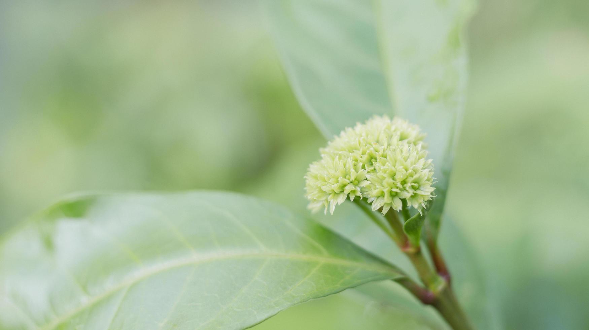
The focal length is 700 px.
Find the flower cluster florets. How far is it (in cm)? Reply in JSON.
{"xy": [373, 168], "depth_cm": 15.8}
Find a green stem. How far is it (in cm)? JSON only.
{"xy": [374, 217], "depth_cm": 16.0}
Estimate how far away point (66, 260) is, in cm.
16.6
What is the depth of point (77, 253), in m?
0.166
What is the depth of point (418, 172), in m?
0.152
